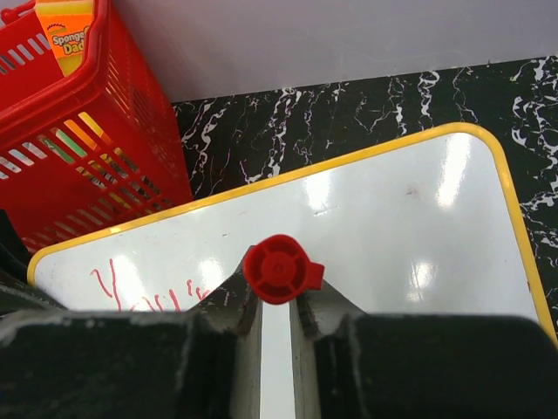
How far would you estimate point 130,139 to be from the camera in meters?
0.358

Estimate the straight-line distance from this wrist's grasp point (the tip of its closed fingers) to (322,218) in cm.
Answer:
7.7

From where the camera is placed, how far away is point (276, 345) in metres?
0.222

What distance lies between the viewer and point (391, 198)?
21.0cm

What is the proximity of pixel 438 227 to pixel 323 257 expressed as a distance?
71mm

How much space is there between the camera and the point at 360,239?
0.697 feet

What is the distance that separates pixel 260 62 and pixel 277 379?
0.479 metres

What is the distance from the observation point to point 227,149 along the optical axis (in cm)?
54.4

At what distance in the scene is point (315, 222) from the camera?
0.722 feet

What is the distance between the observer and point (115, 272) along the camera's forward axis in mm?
253

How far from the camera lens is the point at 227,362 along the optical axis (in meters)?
0.049

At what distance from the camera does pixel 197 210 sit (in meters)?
0.236

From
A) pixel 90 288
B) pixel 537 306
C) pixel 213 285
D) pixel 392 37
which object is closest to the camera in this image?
pixel 537 306

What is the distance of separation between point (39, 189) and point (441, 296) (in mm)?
398

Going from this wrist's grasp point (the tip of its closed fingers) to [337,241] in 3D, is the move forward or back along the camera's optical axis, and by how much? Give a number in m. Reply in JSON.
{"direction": "forward", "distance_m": 0.066}

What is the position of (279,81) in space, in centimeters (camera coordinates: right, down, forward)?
(-0.5, -22.0, 57.0)

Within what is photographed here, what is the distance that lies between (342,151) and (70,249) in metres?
0.336

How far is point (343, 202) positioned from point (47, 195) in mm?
337

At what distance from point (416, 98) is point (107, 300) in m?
0.444

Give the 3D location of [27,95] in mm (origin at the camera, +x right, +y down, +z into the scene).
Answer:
(-407, -188, 539)

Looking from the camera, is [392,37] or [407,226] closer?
[407,226]

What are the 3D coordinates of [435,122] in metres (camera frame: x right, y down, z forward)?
(0.198, -0.117, 0.438)

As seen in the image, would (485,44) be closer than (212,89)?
Yes

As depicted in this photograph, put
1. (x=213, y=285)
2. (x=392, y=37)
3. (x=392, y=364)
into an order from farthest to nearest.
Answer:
(x=392, y=37), (x=213, y=285), (x=392, y=364)

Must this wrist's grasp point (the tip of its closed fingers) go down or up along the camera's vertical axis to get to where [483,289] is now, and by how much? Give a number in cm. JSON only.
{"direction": "down", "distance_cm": 2.5}

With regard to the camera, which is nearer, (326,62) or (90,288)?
(90,288)

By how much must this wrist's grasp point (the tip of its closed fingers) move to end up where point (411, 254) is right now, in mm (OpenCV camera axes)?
(79, 5, 56)
